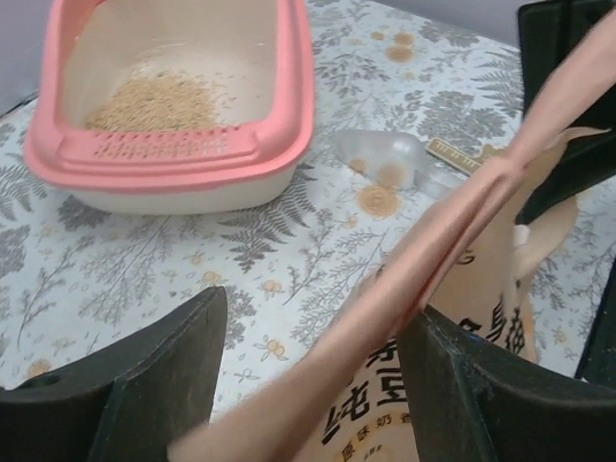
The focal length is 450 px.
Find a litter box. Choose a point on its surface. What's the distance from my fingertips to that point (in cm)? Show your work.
Where the fingertips would meet: pixel (309, 301), depth ≈ 14.9 cm
Litter box: pixel (143, 36), depth ≈ 61.9 cm
Forward = object depth − fingertip depth = 61.9 − 14.9 = 47.0 cm
Right of the fingertips ≈ -23.5 cm
Down from the fingertips ≈ -31.0 cm
Distance = √(forward² + right² + down²) = √(47.0² + (-23.5)² + (-31.0)²) = 61.0 cm
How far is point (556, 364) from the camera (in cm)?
38.6
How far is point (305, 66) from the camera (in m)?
0.480
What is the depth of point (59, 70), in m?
0.441
